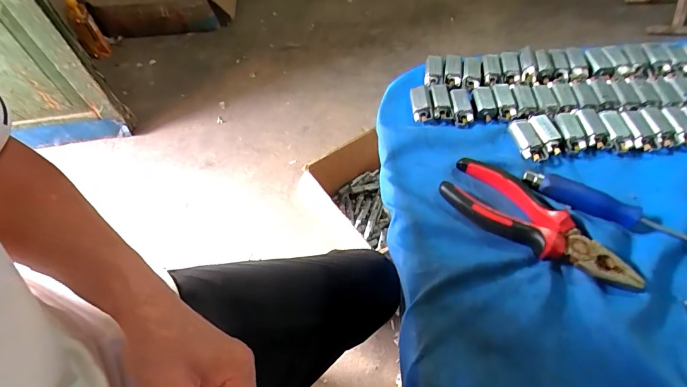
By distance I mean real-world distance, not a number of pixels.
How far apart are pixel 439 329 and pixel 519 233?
102 mm

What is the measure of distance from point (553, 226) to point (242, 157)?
3.420 ft

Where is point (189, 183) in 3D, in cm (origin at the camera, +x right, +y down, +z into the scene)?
(-49.3, -3.1, 117.6)

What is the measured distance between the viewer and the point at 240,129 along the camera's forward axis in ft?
4.106

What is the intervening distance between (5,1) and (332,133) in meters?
0.880

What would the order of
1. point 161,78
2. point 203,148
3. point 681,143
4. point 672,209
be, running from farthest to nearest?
point 161,78, point 203,148, point 681,143, point 672,209

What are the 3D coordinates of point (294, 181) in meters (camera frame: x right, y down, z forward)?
(-0.150, -0.038, 1.127)

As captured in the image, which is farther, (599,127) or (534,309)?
(599,127)

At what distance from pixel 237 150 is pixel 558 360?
109.6 cm

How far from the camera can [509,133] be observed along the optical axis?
0.361 m

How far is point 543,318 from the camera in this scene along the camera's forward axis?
0.882 feet

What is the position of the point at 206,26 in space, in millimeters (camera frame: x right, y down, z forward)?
(-617, -748, 1648)

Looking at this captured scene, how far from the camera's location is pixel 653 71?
39.5 cm

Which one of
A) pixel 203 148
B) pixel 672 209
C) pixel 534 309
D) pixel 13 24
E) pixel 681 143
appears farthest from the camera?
pixel 203 148

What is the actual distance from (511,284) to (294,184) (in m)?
0.893

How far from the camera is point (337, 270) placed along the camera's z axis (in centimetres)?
46.8

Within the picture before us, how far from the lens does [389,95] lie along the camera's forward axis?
15.77 inches

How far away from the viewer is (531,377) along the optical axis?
0.247m

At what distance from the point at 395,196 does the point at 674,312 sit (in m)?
0.220

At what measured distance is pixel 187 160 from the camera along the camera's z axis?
1.214 metres

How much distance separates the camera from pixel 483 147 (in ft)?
1.182

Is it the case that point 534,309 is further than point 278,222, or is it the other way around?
point 278,222
